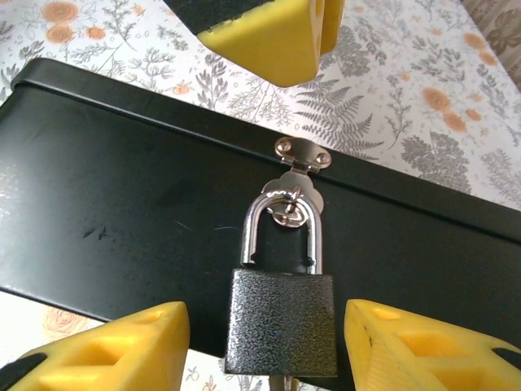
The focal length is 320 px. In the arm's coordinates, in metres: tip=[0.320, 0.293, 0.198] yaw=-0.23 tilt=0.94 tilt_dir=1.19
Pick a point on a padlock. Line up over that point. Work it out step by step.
Padlock: pixel (280, 322)
Where the gripper would land: (266, 316)
Gap right in the picture ≈ 0.002 m
Gap up in the picture ≈ -0.001 m
Picture right, in the arm's axes = (cos(yaw), sin(yaw)) = (cos(-0.23), sin(-0.23)) = (0.974, -0.228)
Picture up, in the arm's axes = (-sin(yaw), cos(yaw)) = (0.228, 0.974)
Move = gap right * picture right + gap up * picture up = 0.002 * (0.974, -0.228) + (-0.001) * (0.228, 0.974) = (0.002, -0.001) m
Target = tip + move = (0.320, 0.293) + (0.002, -0.001) = (0.322, 0.292) m
Length of the move = sqrt(0.002^2 + (-0.001)^2) = 0.002 m
Lined up already (within 0.02 m)? 0.002 < 0.02, so yes
